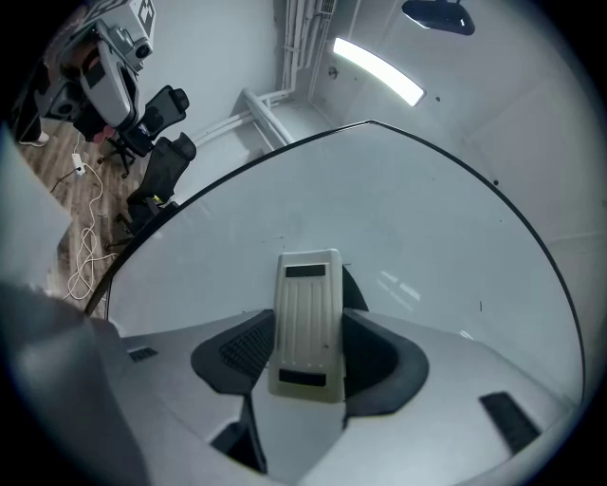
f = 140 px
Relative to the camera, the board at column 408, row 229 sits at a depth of 14.6 cm.
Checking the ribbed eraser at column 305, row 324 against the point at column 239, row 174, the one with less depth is the ribbed eraser at column 305, row 324.
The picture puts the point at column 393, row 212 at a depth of 16.1 cm.
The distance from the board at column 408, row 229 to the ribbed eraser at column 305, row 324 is 14.9 cm.
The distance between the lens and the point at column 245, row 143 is 207.3 cm.
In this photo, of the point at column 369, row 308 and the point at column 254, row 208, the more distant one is the point at column 254, row 208.
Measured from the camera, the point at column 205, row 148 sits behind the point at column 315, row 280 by 178.6 cm.
